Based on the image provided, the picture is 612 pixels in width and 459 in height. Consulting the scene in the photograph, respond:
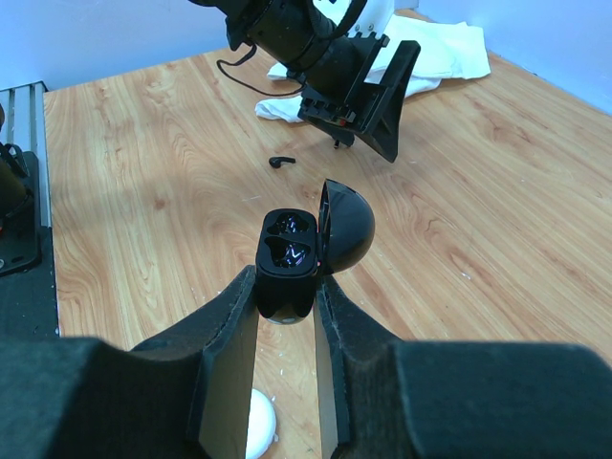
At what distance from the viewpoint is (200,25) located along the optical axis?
656 mm

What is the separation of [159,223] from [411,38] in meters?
0.449

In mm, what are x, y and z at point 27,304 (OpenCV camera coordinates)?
(-255, 72, 340)

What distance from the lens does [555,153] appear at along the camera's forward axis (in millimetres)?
457

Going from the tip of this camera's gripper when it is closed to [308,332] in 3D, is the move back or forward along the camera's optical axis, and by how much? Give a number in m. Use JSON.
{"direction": "forward", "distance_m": 0.168}

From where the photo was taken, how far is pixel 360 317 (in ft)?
0.308

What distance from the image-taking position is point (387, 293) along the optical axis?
0.339 metres

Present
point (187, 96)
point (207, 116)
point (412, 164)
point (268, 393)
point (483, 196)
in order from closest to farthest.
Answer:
point (268, 393)
point (483, 196)
point (412, 164)
point (207, 116)
point (187, 96)

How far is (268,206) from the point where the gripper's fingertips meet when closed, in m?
0.271

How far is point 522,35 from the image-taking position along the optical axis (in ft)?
1.996

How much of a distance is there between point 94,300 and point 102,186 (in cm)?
16.2

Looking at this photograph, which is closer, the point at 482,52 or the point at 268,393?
the point at 268,393

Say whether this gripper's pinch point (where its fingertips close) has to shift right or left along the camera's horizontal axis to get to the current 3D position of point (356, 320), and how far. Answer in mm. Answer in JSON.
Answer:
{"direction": "right", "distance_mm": 19}

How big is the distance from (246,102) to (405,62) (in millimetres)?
277

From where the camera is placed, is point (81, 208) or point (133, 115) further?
point (133, 115)

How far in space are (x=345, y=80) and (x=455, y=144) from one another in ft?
0.646

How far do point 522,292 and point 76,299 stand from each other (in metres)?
0.410

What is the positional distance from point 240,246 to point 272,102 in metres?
0.239

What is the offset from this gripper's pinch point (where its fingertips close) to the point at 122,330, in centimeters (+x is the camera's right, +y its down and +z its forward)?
(-15.1, 7.1, 17.3)

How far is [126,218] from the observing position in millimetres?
409

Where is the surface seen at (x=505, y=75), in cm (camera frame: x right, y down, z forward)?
(32.0, -24.0, 58.3)

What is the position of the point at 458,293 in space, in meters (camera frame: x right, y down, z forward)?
(0.141, 0.060, 0.336)

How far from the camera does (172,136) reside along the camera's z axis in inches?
19.89

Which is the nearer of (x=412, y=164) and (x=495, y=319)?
(x=495, y=319)

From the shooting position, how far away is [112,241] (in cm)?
38.8

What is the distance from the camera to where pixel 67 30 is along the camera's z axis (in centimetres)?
58.0

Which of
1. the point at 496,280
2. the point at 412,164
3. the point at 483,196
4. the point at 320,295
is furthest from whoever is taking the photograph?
the point at 412,164
